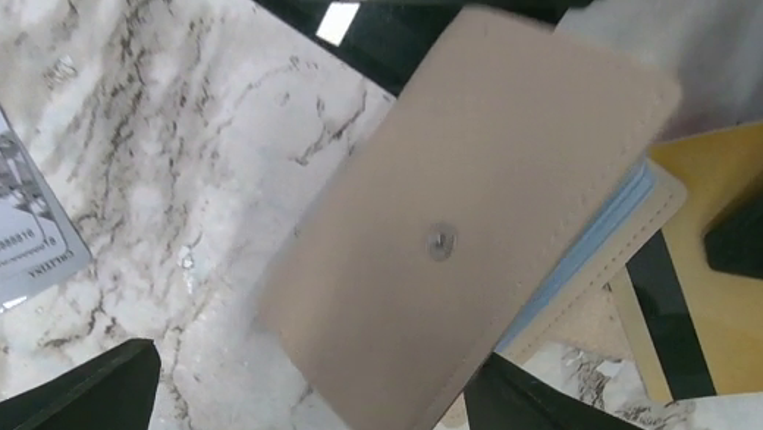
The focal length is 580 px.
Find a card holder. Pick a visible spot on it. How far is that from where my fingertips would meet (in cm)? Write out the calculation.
Where the fingertips would meet: pixel (305, 361), depth ≈ 14.9 cm
Card holder: pixel (517, 128), depth ≈ 13.0 cm
Ahead = object depth - fingertip depth = 13.0 - 14.9 = -1.9 cm
Right of the fingertips ≈ 4.9 cm
Down from the fingertips ≈ -5.5 cm
Straight-line distance = √(ahead² + right² + down²) = √((-1.9)² + 4.9² + (-5.5)²) = 7.6 cm
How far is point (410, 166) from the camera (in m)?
0.148
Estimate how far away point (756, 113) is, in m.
0.169
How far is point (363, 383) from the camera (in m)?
0.148
